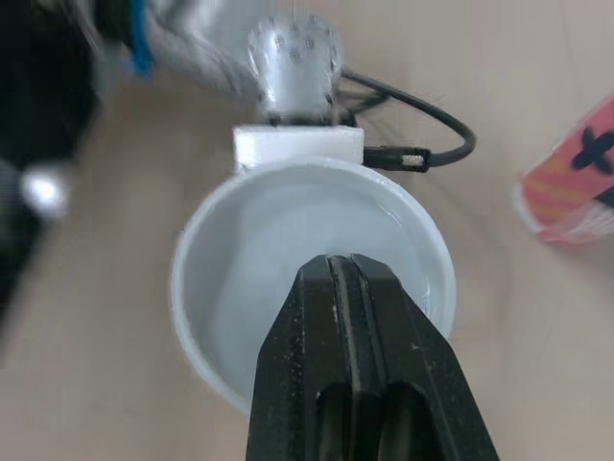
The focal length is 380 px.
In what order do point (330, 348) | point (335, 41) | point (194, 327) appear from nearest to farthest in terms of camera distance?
point (330, 348) → point (194, 327) → point (335, 41)

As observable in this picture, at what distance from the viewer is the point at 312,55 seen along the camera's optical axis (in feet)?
0.674

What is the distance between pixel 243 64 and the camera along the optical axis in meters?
0.216

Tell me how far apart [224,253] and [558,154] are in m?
0.222

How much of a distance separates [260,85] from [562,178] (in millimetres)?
188

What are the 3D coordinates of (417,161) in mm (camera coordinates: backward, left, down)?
(-162, -48, -30)

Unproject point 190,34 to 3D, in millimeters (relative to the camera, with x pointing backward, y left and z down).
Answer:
(-215, 68, -114)

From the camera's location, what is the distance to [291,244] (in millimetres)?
109

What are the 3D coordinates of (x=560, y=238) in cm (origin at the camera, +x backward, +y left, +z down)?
(-24.5, -16.8, 0.5)

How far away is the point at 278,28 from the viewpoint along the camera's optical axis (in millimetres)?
207

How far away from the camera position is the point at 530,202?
252 millimetres

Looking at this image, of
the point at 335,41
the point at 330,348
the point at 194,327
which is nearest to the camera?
the point at 330,348

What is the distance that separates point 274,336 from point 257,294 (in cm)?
4.1

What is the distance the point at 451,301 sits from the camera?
0.095 metres

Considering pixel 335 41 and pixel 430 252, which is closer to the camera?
pixel 430 252

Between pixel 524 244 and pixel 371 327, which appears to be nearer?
pixel 371 327

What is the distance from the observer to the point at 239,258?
0.107 metres

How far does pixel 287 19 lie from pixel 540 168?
0.610 feet

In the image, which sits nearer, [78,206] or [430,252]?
[430,252]

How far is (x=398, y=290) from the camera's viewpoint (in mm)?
72

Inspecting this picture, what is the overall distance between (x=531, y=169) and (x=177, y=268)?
0.835 feet

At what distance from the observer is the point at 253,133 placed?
0.367 ft
